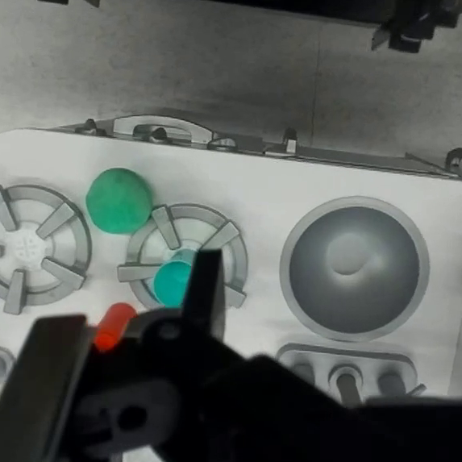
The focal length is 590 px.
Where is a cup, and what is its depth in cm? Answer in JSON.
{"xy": [172, 284], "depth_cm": 58.1}
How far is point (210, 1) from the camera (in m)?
1.008
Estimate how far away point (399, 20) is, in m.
0.413
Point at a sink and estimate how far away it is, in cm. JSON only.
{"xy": [352, 292], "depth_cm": 66.7}
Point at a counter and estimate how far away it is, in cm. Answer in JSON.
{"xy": [266, 216], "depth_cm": 64.1}
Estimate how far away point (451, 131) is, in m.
1.046
